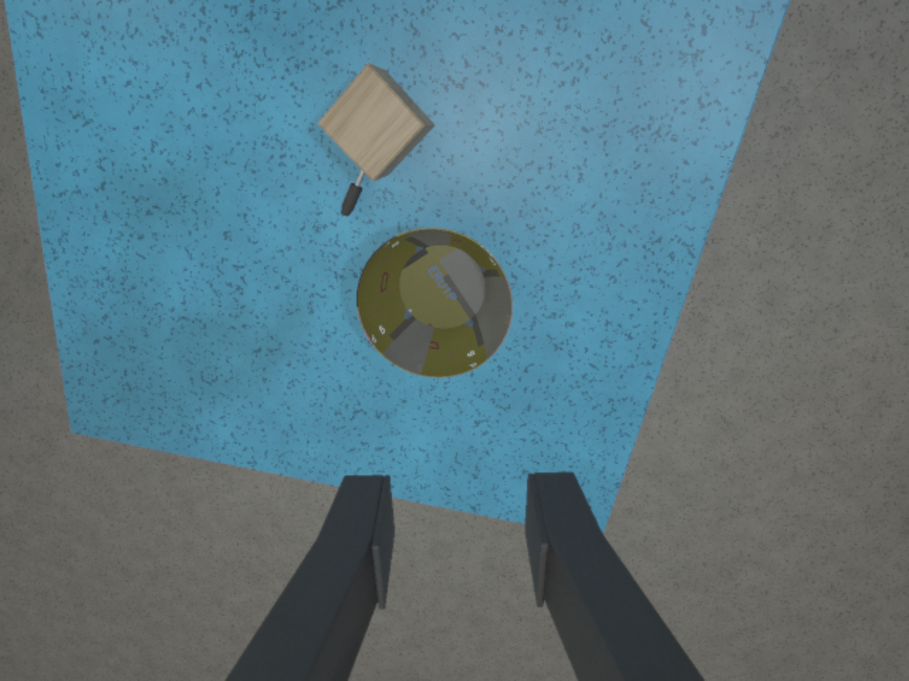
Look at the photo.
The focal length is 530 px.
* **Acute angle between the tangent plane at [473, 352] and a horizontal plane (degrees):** 69 degrees
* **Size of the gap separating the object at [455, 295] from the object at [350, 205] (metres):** 0.053 m
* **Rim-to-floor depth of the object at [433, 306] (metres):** 0.051 m
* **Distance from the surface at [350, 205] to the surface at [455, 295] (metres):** 0.115 m
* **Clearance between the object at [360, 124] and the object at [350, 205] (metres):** 0.007 m
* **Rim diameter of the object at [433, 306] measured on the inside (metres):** 0.120 m
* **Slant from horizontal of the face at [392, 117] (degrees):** 0 degrees
